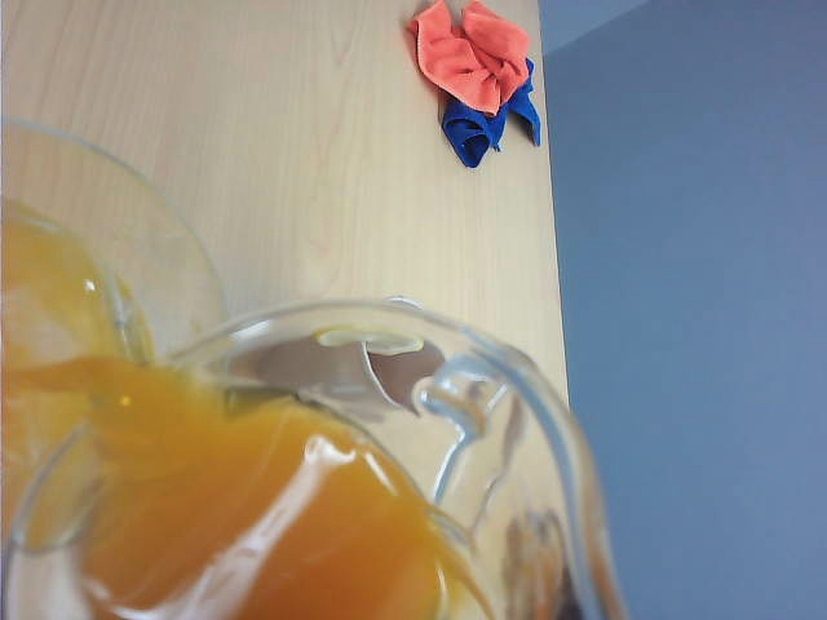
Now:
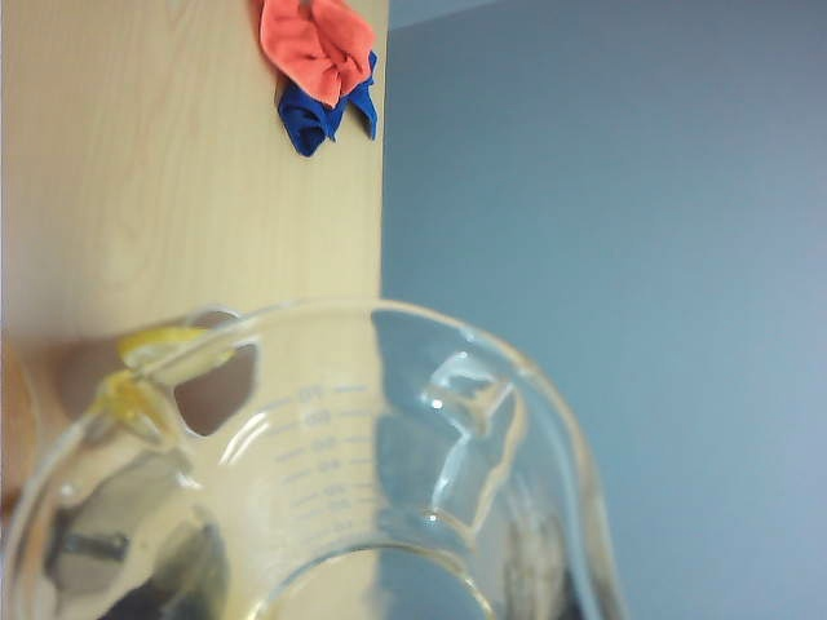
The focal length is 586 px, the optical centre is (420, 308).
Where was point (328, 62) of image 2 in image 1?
[486, 72]
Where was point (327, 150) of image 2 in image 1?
[493, 159]
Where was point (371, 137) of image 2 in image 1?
[536, 144]
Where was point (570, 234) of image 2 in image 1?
[779, 223]
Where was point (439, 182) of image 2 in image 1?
[615, 194]
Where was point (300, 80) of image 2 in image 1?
[460, 94]
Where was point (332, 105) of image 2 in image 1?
[494, 112]
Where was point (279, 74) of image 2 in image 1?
[440, 92]
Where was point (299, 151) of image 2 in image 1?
[465, 163]
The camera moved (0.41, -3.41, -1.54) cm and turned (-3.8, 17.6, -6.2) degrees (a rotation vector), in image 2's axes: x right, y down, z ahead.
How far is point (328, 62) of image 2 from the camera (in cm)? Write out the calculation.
In image 1: (486, 72)
Lens distortion: small
Without the rotation = (486, 72) rotated by (3.8, -17.6, 6.2) degrees = (332, 23)
Parallax in y = 23 - 62 = -39 px
Pixels from centre = 23 - 308 = -285 px
Depth = (focal length * move down - pixels from centre * move ahead) / parallax = (586 * (-3.41) - (-285) * (-1.54)) / (-39) = (-1998.26 - 438.9) / (-39) = -2437.16 / (-39) = 62.5 cm
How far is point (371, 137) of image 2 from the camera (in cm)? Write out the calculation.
In image 1: (536, 144)
Lens distortion: small
Without the rotation = (536, 144) rotated by (3.8, -17.6, 6.2) degrees = (374, 108)
Parallax in y = 108 - 137 = -29 px
Pixels from centre = 108 - 308 = -200 px
Depth = (focal length * move down - pixels from centre * move ahead) / parallax = (586 * (-3.41) - (-200) * (-1.54)) / (-29) = (-1998.26 - 308) / (-29) = -2306.26 / (-29) = 79.5 cm
